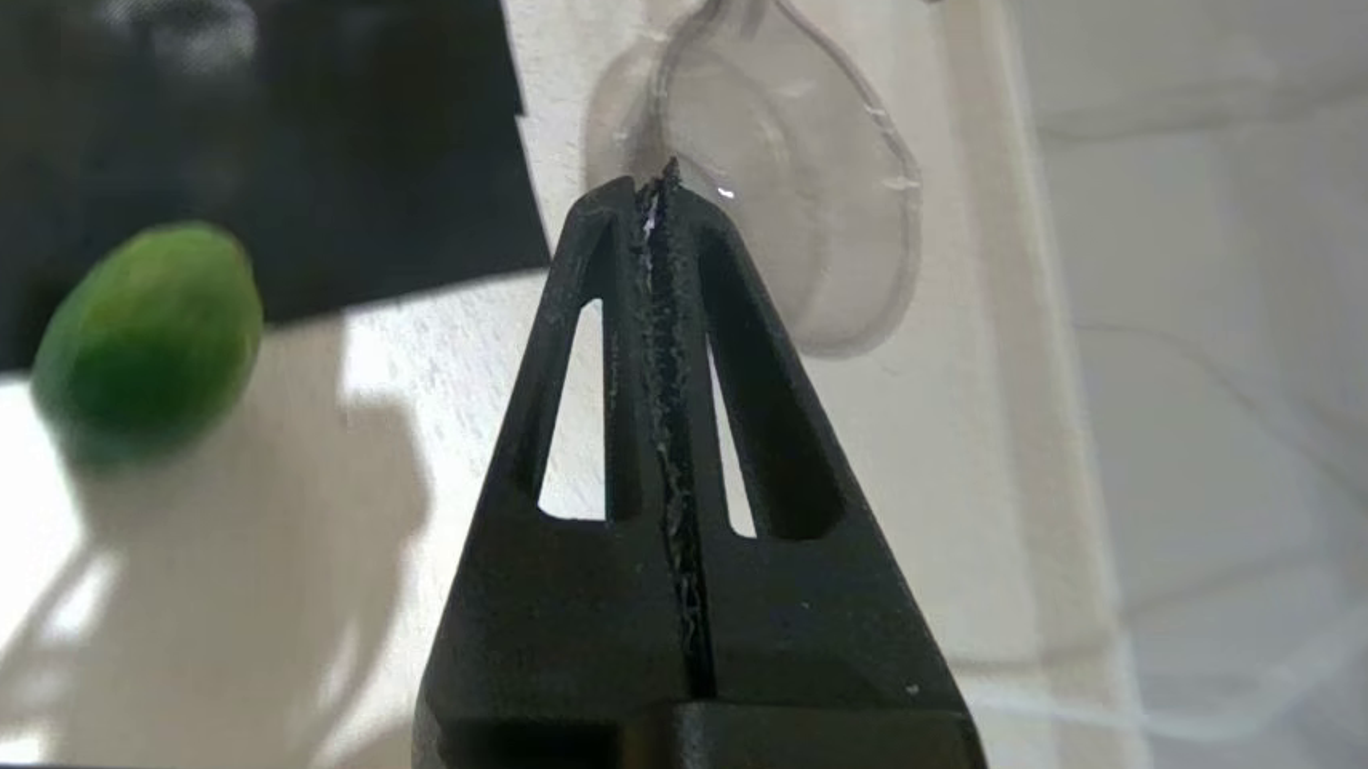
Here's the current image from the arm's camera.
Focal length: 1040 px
[request] Wider than 3 centimetres? I mean the lime at (151, 339). (Y/N)
[reply] Y
